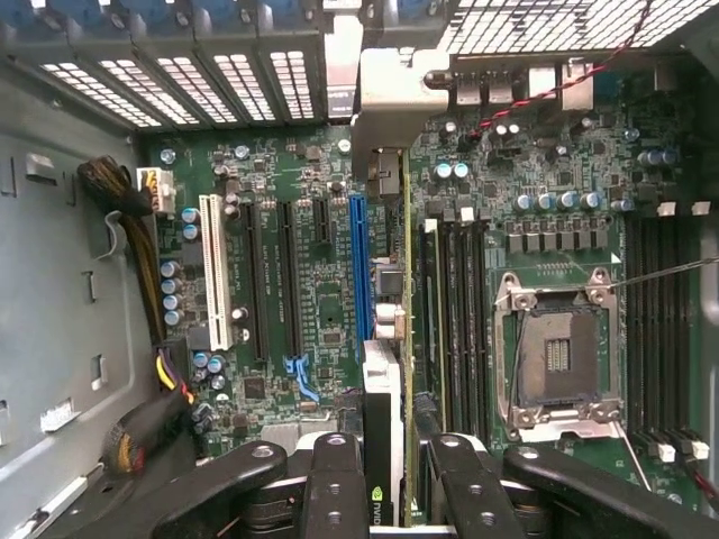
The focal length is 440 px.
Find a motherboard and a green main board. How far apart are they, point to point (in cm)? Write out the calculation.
Motherboard: at (535, 216), depth: about 26.1 cm
Green main board: at (303, 167), depth: about 25.4 cm
Gap across the image: about 13.8 cm
Depth gap = 26.1 - 25.4 = 0.7 cm
Straight-line distance = sqrt(gap across the image^2 + depth gap^2) = sqrt(13.8^2 + 0.7^2) = 13.8 cm
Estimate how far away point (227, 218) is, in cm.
25.2
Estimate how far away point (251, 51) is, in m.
0.15
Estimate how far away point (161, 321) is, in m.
0.25
